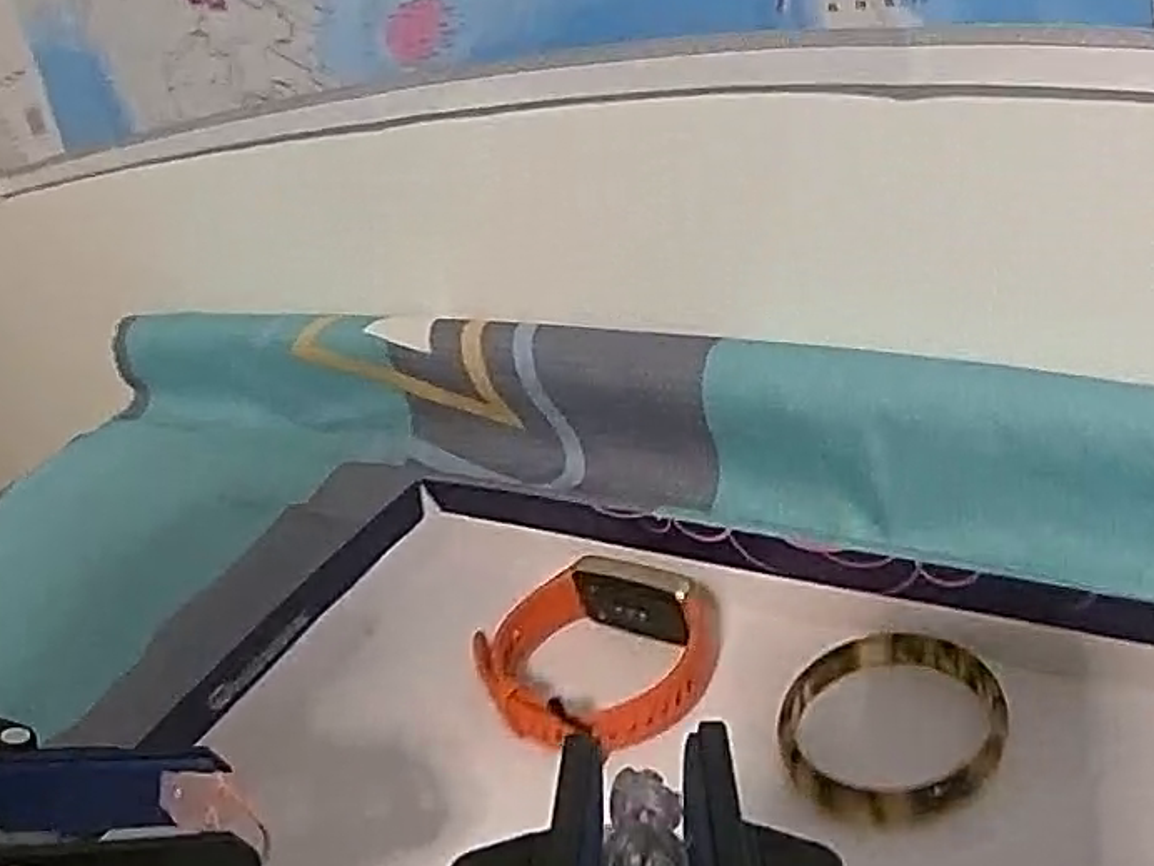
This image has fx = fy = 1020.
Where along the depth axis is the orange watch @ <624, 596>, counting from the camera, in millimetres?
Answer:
roughly 314mm
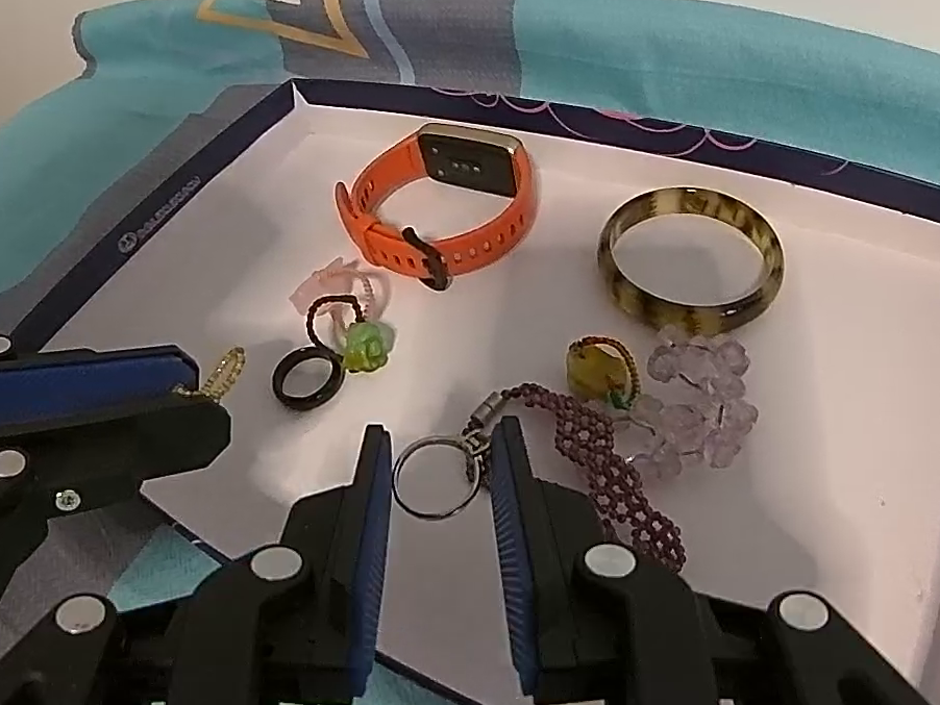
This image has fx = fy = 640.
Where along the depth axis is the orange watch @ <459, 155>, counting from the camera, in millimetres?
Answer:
roughly 236mm
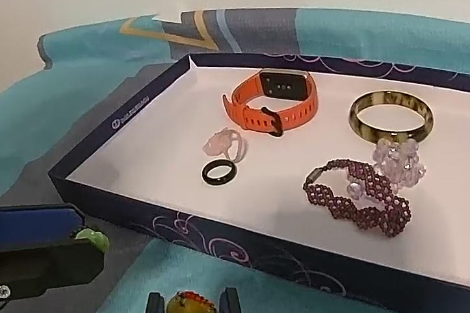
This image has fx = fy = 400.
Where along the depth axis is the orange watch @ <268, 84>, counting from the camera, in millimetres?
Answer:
roughly 308mm
